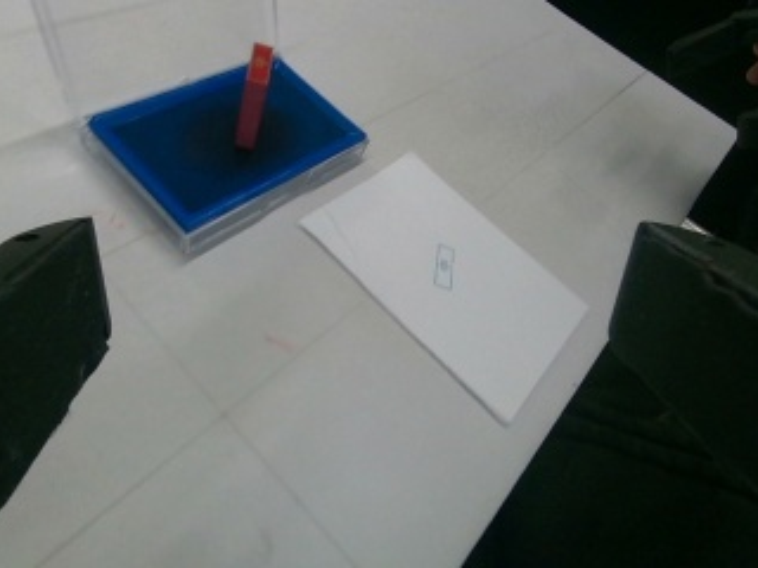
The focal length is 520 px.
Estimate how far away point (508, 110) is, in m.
0.404
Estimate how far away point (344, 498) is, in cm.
20.4
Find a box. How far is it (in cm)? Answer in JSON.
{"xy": [148, 55], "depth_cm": 31.7}
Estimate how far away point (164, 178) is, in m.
0.249
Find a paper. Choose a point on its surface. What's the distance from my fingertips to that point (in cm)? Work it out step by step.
Where the fingertips would meet: at (347, 261), depth: about 10.8 cm
Paper: at (482, 306), depth: about 28.1 cm
Ahead = object depth - fingertip depth = 28.1 - 10.8 = 17.3 cm
Right of the fingertips: about 8.1 cm
Down from the fingertips: about 1.7 cm
Straight-line distance = sqrt(ahead^2 + right^2 + down^2) = sqrt(17.3^2 + 8.1^2 + 1.7^2) = 19.2 cm
